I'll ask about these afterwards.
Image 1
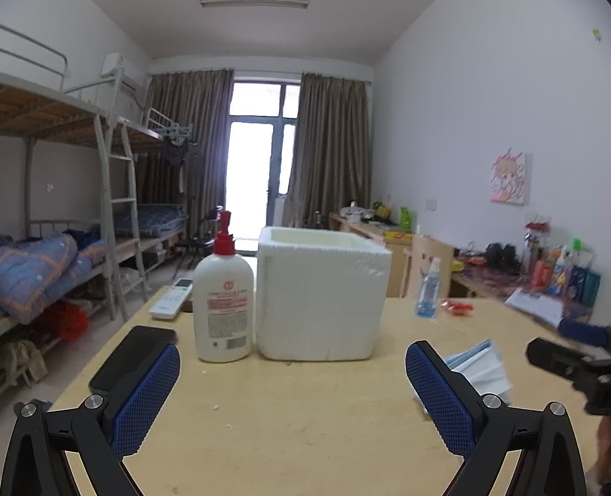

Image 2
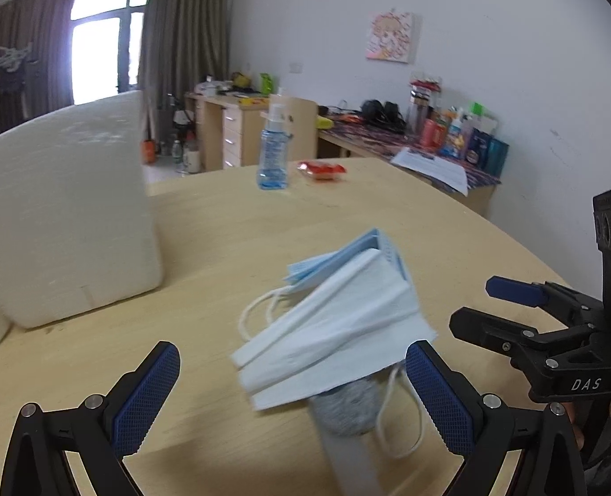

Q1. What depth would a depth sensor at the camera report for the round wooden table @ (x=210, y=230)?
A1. 29.6 centimeters or so.

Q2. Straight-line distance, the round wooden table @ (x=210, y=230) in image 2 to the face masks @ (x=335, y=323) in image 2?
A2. 20.1 centimeters

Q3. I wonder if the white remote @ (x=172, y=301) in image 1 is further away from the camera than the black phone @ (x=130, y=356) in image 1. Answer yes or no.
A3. yes

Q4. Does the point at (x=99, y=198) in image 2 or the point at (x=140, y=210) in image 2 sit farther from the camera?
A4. My answer is the point at (x=140, y=210) in image 2.

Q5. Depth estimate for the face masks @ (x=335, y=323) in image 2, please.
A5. Somewhere near 15.1 centimeters.

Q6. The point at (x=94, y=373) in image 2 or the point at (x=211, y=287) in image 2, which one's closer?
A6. The point at (x=94, y=373) in image 2.

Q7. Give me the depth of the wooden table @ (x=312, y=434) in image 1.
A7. It's roughly 22.7 centimeters from the lens.

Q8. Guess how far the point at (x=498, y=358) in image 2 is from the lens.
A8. 19.0 centimeters, roughly.

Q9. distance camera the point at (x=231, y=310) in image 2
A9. 20.7 centimeters or so.

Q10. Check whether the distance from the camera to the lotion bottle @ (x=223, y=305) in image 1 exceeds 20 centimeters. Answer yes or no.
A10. yes

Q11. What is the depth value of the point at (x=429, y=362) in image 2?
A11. About 8.8 centimeters from the camera.

